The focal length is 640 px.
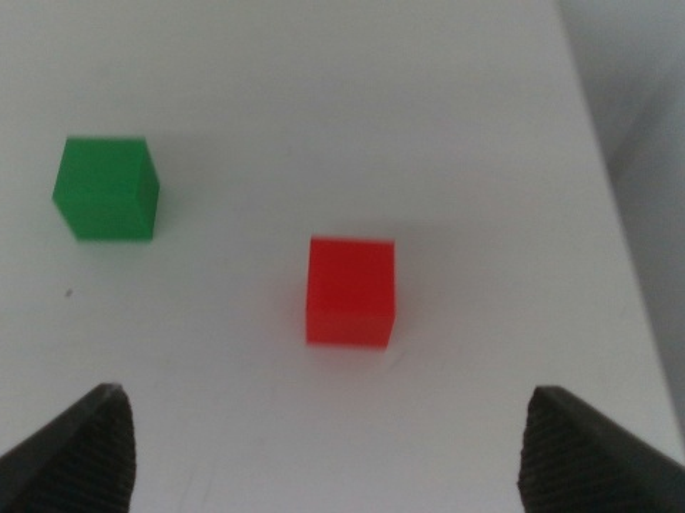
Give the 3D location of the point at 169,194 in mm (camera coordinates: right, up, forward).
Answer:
(-120, 43, 439)

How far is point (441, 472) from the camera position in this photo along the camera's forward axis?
36.4 cm

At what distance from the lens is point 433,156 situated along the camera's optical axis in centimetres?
47.6

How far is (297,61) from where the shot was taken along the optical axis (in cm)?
51.5

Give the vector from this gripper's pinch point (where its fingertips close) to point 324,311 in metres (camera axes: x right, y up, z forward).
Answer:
(-0.008, 0.001, 0.236)

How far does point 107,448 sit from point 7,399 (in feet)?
1.023

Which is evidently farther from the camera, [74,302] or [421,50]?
[421,50]

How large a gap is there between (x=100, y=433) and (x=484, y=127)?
44.1 cm

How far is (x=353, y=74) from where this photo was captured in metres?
0.513

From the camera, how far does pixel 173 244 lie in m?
0.420

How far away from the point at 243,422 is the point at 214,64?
28.7 centimetres

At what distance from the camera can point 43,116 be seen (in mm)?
462

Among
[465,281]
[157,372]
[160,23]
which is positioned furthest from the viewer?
[160,23]

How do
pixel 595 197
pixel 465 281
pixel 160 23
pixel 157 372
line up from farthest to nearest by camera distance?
pixel 160 23 > pixel 595 197 > pixel 465 281 > pixel 157 372

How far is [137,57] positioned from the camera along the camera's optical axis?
504 millimetres

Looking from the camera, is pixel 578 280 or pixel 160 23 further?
pixel 160 23

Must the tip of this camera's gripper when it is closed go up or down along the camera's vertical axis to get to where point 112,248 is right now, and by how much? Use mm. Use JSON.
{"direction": "up", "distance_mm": 36}

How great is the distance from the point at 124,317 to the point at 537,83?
0.359m

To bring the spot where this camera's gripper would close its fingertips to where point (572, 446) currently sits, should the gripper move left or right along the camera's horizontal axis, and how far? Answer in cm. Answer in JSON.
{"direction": "right", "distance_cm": 3.7}

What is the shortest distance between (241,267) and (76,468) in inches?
12.99

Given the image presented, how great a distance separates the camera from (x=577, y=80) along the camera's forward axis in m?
0.525

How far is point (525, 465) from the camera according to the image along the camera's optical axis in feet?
0.395

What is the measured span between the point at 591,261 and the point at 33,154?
389 mm

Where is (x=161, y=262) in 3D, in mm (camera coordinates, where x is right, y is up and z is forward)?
(-117, -4, 412)

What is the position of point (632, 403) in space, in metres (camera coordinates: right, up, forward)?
(0.169, -0.086, 0.392)

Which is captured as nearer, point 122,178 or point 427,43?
point 122,178

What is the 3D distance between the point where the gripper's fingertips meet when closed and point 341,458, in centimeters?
25.7
